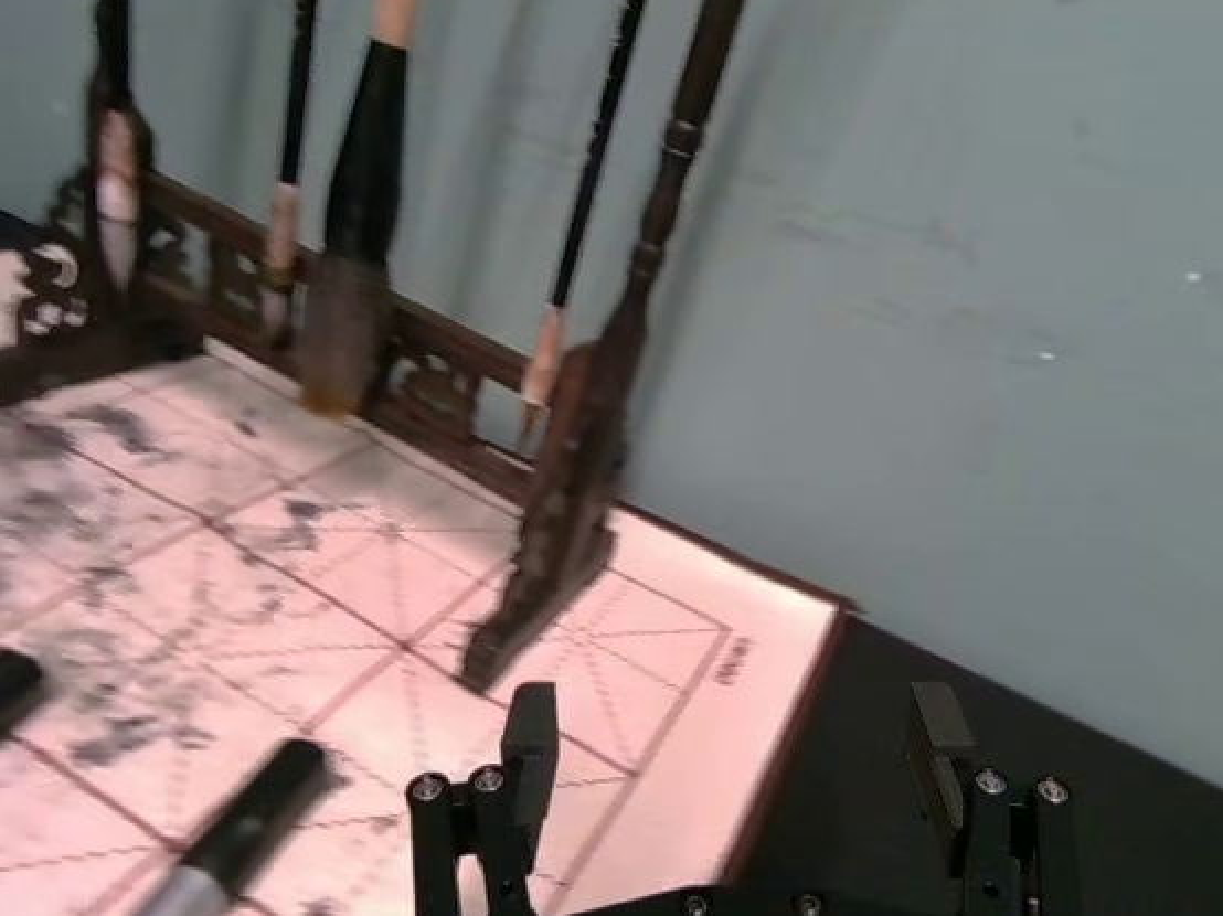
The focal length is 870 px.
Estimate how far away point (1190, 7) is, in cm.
31.9
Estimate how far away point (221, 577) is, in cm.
31.8
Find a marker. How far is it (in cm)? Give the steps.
Pixel: (224, 857)
Edges: (191, 844), (244, 890)
Span in pixels = √((244 - 191)² + (890 - 844)²) = 70 px
True span ≈ 1.9 cm
Depth = focal length · true span / span in pixels = 870 · 1.9 / 70 = 23.6 cm
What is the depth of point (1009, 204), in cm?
35.9
